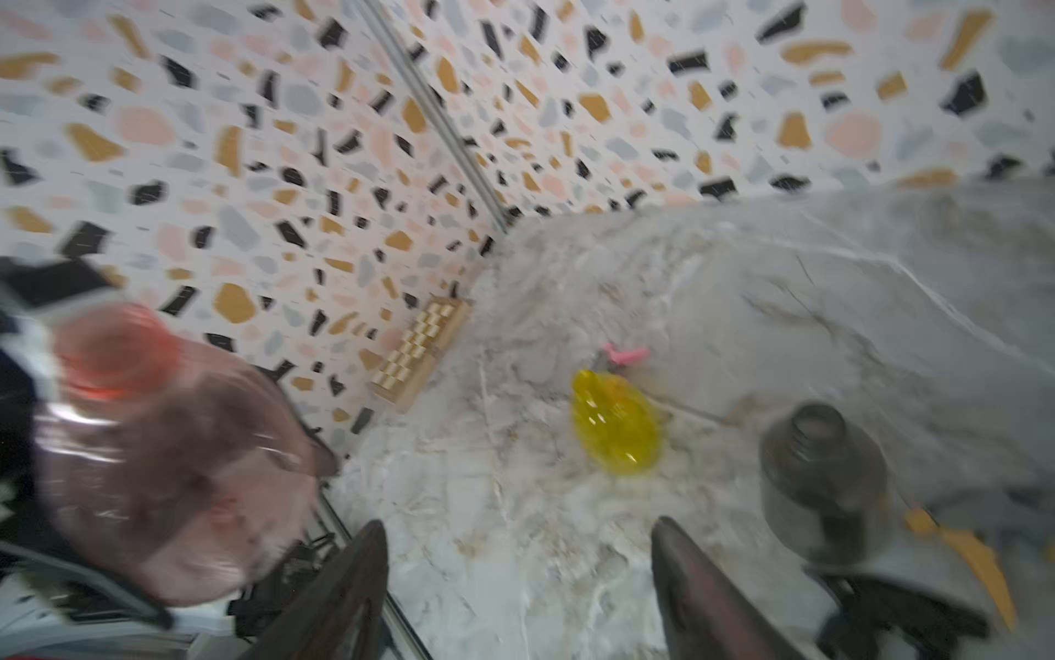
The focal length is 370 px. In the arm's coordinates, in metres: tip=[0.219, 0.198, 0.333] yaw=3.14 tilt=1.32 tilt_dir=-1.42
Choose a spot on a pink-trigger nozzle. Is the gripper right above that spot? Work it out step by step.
Pink-trigger nozzle: at (626, 355)
Spot straight below the gripper: below the image
Gap right in the image ≈ -0.015 m
Gap up in the image ≈ 0.306 m
Image right, in the arm's axes = (cos(yaw), sin(yaw)) = (cos(3.14), sin(3.14)) = (-1.000, 0.002)
Image up, in the arm's axes = (-sin(yaw), cos(yaw)) = (-0.002, -1.000)
Move = gap right * image right + gap up * image up = -0.015 * (-1.000, 0.002) + 0.306 * (-0.002, -1.000) = (0.014, -0.306) m
New position = tip + move = (0.219, 0.198) + (0.014, -0.306) = (0.233, -0.108) m
Length of the move = sqrt(0.014^2 + (-0.306)^2) = 0.306 m
Lined up (within 0.02 m)? 0.306 >= 0.02, so no
